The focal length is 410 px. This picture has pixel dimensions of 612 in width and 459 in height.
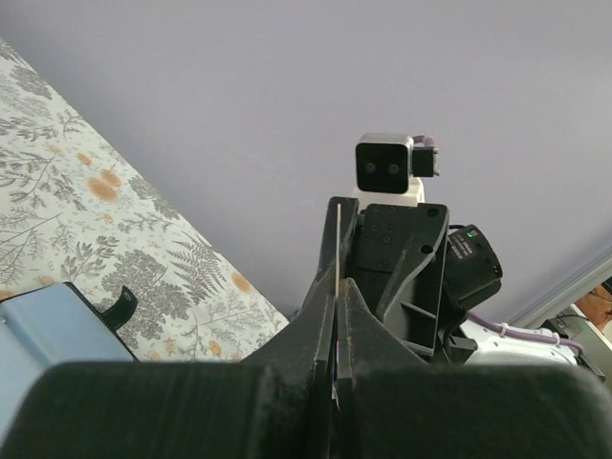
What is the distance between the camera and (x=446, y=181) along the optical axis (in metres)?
0.675

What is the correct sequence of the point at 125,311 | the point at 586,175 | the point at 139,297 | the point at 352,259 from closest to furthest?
the point at 352,259
the point at 125,311
the point at 139,297
the point at 586,175

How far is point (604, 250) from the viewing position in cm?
68.9

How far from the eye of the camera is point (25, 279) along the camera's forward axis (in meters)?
0.370

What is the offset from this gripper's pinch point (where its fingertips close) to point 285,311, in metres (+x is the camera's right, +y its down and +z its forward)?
(-0.049, 0.133, 0.626)

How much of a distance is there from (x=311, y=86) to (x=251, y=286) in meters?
0.337

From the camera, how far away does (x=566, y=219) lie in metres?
0.678

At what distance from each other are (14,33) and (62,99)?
0.142 metres

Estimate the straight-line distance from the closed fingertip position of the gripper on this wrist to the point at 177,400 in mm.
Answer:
118

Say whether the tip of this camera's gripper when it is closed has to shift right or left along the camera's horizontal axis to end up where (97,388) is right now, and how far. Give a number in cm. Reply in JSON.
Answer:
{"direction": "left", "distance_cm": 2.8}

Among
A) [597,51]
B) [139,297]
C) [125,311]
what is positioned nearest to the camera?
[125,311]

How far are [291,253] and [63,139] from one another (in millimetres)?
375

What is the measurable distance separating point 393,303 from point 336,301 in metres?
0.108

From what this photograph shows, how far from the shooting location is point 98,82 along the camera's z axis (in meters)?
0.675

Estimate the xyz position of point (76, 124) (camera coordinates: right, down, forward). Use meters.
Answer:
(-0.323, -0.148, 0.611)

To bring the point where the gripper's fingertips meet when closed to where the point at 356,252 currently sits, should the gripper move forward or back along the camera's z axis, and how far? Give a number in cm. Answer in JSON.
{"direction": "forward", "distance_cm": 14.4}

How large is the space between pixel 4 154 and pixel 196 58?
309 mm

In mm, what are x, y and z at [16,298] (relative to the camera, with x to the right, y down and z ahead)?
(-223, 54, 338)

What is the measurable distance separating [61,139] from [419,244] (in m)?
0.506

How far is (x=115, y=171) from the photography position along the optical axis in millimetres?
603

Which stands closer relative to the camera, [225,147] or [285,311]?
[225,147]

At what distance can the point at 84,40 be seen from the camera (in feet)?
2.167

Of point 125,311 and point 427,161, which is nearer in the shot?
point 427,161

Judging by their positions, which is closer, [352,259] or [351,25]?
[352,259]

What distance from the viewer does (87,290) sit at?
0.414 meters

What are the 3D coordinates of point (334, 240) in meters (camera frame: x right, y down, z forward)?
(0.019, 0.007, 0.269)

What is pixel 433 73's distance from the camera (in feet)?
2.069
